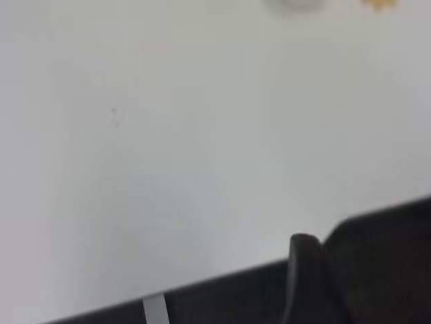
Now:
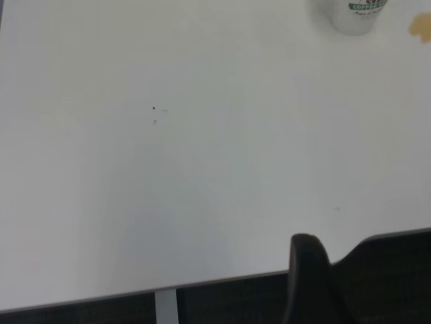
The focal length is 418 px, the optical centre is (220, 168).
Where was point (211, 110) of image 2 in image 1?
[173, 106]
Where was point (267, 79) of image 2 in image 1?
[227, 69]
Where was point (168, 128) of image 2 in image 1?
[131, 129]
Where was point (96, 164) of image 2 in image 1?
[59, 175]
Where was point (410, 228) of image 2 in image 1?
[380, 205]
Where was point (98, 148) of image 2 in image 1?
[59, 158]
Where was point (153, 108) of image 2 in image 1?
[113, 110]
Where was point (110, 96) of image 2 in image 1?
[66, 102]
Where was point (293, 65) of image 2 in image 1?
[251, 52]
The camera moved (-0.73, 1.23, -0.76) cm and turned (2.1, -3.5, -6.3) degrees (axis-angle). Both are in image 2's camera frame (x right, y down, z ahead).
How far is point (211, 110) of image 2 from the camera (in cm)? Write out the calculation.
Same point in image 1: (173, 106)
Lens distortion: small
Without the rotation = (173, 106) rotated by (-2.1, 3.5, 6.3) degrees = (205, 118)
Parallax in y = 118 - 110 = 8 px, too small to triangulate
Depth ≈ 54.8 cm
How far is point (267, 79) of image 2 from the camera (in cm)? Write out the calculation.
Same point in image 1: (227, 69)
Lens distortion: small
Without the rotation = (227, 69) rotated by (-2.1, 3.5, 6.3) degrees = (262, 87)
Parallax in y = 87 - 79 = 8 px, too small to triangulate
Depth ≈ 56.8 cm
